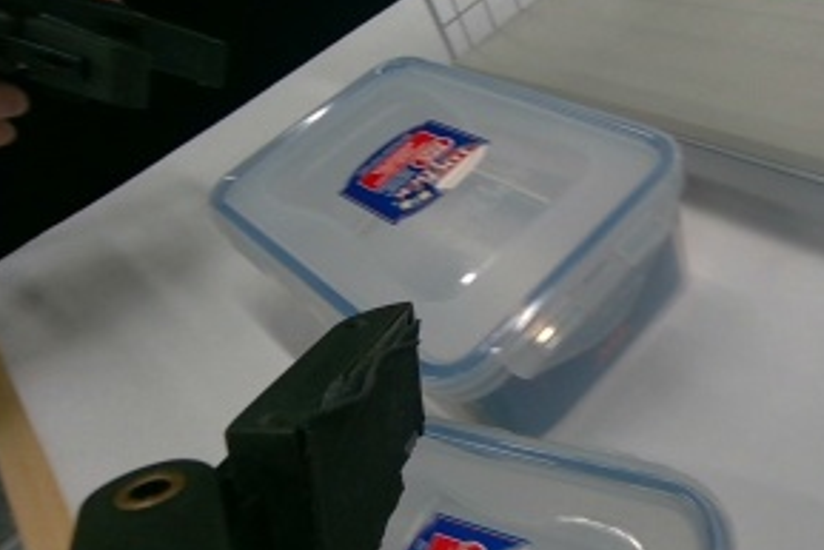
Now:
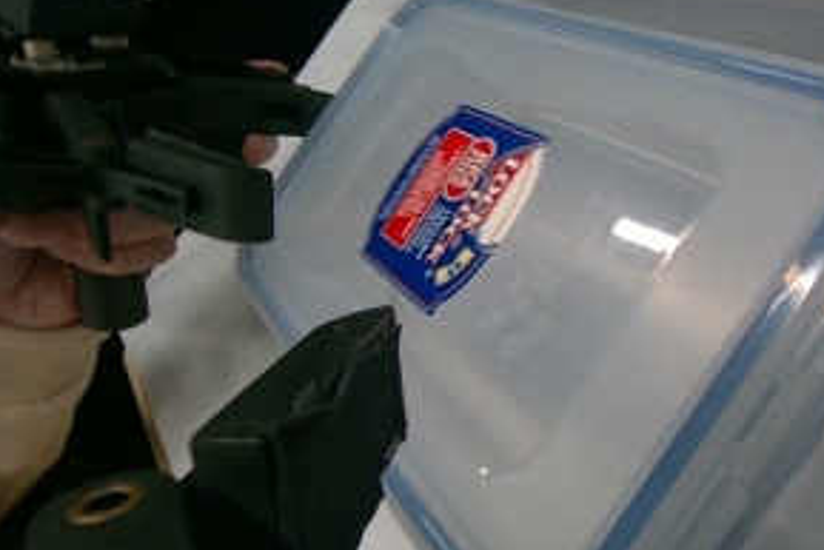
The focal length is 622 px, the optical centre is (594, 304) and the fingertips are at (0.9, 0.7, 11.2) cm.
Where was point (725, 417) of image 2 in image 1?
[577, 268]
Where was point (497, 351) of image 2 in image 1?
[440, 241]
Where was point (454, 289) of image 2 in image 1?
[415, 211]
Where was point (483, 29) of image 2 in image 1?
[445, 79]
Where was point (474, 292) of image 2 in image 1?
[429, 213]
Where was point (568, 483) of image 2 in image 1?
[479, 300]
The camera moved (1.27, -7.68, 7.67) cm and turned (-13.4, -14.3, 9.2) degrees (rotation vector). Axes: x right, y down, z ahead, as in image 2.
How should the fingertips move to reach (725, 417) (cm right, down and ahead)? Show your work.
Same point in image 1: (577, 268)
Lens distortion: small
Without the rotation = (577, 268) rotated by (13.4, 14.3, -9.2) degrees = (719, 105)
Shift in y = 105 - 417 = -312 px
Pixels from centre = 105 - 304 = -199 px
Depth = (focal length * move down - pixels from centre * move ahead) / shift = (622 * (-7.68) - (-199) * 7.67) / (-312) = (-4776.96 - (-1526.33)) / (-312) = -3250.63 / (-312) = 10.4 cm
Right of the camera = (x - centre x) * depth / focal length = (725 - 594) * 10.4 / 622 = 2.2 cm
Down from the camera = (y - centre y) * depth / focal length = (417 - 304) * 10.4 / 622 = 1.9 cm
From the fingertips = (right, down, depth) - fingertips = (2.2, 1.9, 10.4) - (0.9, 0.7, 11.2) = (1.3, 1.2, -0.8) cm
Would the fingertips close on that exact spot? yes
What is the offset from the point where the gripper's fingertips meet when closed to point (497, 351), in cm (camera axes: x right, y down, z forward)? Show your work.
Same point in image 1: (440, 241)
Lens distortion: small
Without the rotation = (440, 241) rotated by (13.4, 14.3, -9.2) degrees = (575, 106)
Shift in y = 106 - 351 = -245 px
Pixels from centre = 106 - 304 = -198 px
Depth = (focal length * move down - pixels from centre * move ahead) / shift = (622 * (-7.68) - (-198) * 7.67) / (-245) = (-4776.96 - (-1518.66)) / (-245) = -3258.3 / (-245) = 13.3 cm
Right of the camera = (x - centre x) * depth / focal length = (497 - 594) * 13.3 / 622 = -2.1 cm
Down from the camera = (y - centre y) * depth / focal length = (351 - 304) * 13.3 / 622 = 1.0 cm
From the fingertips = (right, down, depth) - fingertips = (-2.1, 1.0, 13.3) - (0.9, 0.7, 11.2) = (-3.0, 0.3, 2.1) cm
Would the fingertips close on that exact spot? no
